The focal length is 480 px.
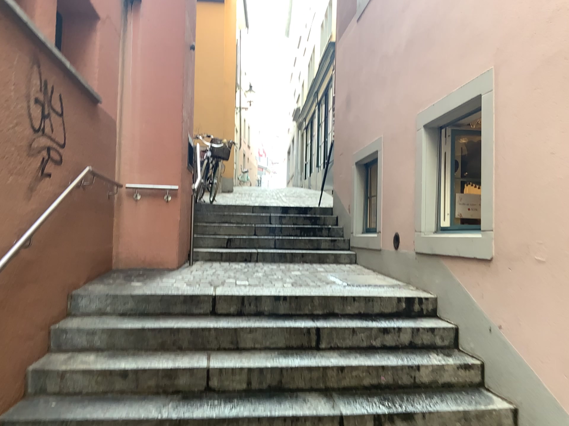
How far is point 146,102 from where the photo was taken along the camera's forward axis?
4.80 metres

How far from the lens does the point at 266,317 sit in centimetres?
354

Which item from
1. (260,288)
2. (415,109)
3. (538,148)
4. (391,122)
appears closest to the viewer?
(538,148)

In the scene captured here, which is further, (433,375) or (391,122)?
(391,122)

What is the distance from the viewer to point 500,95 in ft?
9.61

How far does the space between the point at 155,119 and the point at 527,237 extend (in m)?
3.60

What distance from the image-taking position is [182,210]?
194 inches

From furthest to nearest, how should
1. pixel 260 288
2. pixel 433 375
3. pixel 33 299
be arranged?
pixel 260 288 > pixel 433 375 > pixel 33 299

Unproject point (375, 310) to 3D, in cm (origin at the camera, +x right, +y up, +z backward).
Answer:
(74, -76, -369)

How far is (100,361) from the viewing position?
2.89 m

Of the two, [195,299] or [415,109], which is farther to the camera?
[415,109]

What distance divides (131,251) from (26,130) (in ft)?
7.62

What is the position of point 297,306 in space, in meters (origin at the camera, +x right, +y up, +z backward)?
(0.14, -0.71, -3.63)

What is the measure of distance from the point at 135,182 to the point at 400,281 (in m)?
2.74

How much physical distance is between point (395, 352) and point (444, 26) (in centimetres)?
251

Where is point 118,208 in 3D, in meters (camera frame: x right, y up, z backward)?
(-1.60, 0.05, -4.70)

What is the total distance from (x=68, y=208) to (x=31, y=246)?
69 cm

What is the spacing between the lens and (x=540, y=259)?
8.25 ft

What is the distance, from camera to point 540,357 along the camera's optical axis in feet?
8.16

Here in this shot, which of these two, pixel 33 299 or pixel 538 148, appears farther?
pixel 33 299

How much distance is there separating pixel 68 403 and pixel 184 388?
0.61 m

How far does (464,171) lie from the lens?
13.4ft

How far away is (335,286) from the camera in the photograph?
4012 mm
